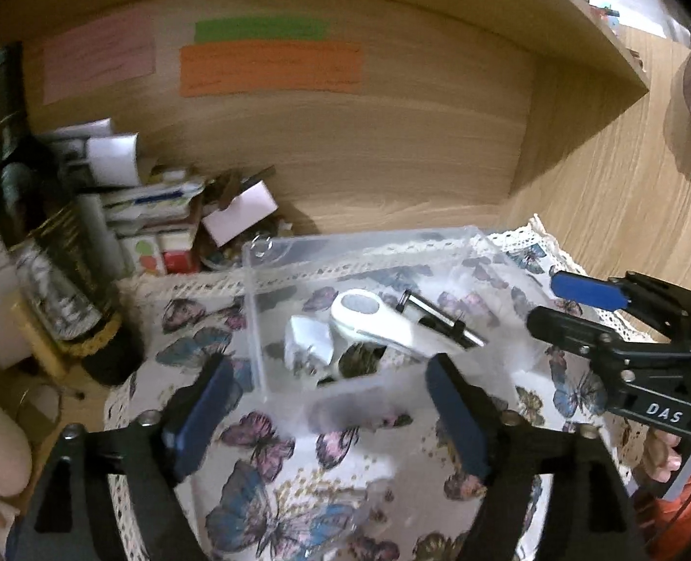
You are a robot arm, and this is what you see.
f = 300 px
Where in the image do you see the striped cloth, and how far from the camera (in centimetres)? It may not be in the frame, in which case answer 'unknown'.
unknown
is the spot at [477, 427] closer than 4.4 cm to the camera
nope
depth of the metal pen-like rod
I need it in centimetres. Number only. It may not be in the frame, in which case answer 'unknown'.
28.2
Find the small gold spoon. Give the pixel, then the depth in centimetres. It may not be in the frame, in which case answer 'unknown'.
unknown
